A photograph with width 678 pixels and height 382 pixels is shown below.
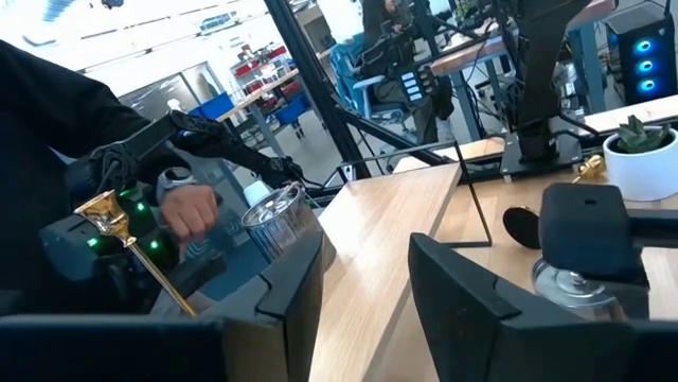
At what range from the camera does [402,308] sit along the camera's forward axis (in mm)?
302

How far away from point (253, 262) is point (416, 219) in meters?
1.21

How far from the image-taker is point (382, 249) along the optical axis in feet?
1.23

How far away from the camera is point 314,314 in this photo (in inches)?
3.38

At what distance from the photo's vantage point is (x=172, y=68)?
14.771 ft

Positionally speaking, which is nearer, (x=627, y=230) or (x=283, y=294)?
(x=283, y=294)

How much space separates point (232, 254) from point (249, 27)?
4.22 meters

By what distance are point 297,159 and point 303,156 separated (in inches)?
3.74

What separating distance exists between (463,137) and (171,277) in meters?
2.11

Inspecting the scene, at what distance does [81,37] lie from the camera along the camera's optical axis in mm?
3997

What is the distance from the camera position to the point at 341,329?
11.94 inches

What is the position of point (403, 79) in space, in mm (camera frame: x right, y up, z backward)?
(388, 648, -2036)

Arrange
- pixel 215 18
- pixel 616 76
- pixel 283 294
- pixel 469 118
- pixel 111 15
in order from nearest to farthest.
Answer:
pixel 283 294, pixel 469 118, pixel 616 76, pixel 111 15, pixel 215 18

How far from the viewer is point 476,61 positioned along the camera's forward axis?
68.03 inches

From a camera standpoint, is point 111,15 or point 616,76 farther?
point 111,15

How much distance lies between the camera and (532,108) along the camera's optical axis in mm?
539

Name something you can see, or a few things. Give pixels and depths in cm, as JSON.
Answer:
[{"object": "small potted plant", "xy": [637, 149], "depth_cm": 44.3}]

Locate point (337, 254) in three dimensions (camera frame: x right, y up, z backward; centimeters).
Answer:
(0.0, -7.9, -41.2)
